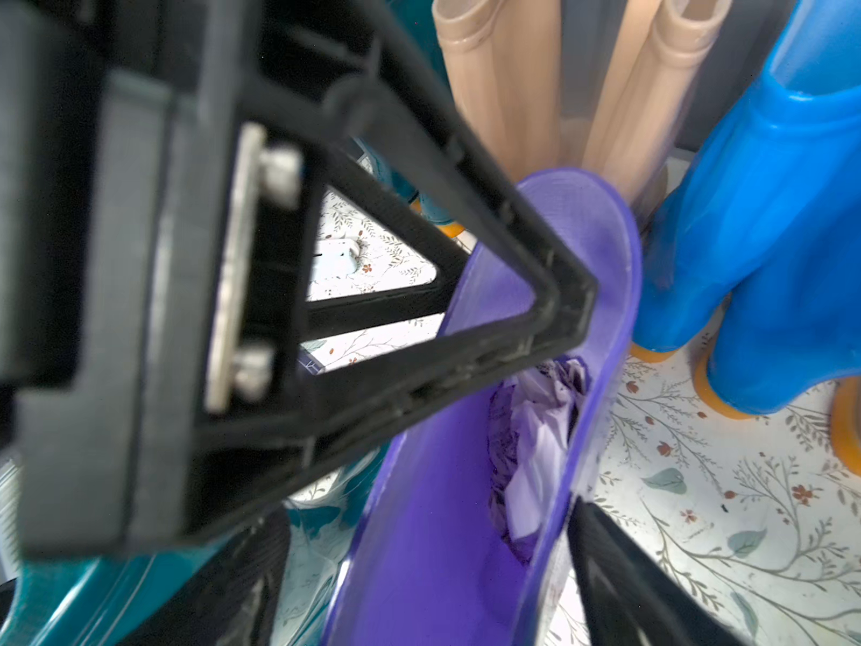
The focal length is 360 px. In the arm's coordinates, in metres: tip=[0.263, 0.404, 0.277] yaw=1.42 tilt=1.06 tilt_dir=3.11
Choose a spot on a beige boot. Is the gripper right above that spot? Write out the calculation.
Beige boot: pixel (498, 36)
Where the gripper would land: (435, 523)
Error right in the picture ≈ 0.038 m
Error up in the picture ≈ 0.256 m
Picture right, in the arm's axes = (cos(yaw), sin(yaw)) = (cos(1.42), sin(1.42)) = (0.150, 0.989)
Picture up, in the arm's axes = (-sin(yaw), cos(yaw)) = (-0.989, 0.150)
Move = error right × picture right + error up × picture up = 0.038 × (0.150, 0.989) + 0.256 × (-0.989, 0.150) = (-0.247, 0.076) m
Goal = tip + move = (0.263, 0.404) + (-0.247, 0.076) = (0.016, 0.480) m
Length of the move = √((-0.247)² + 0.076²) = 0.258 m
Lined up (within 0.02 m)? 0.258 ≥ 0.02, so no
